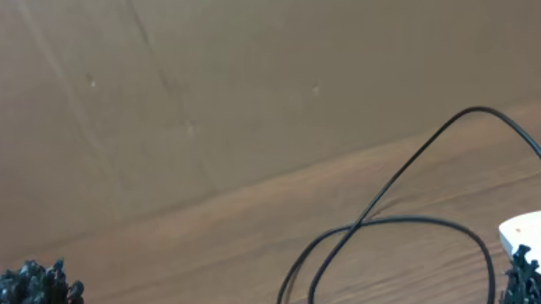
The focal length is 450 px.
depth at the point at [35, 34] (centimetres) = 61.6
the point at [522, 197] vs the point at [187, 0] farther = point at [187, 0]
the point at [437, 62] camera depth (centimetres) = 62.5
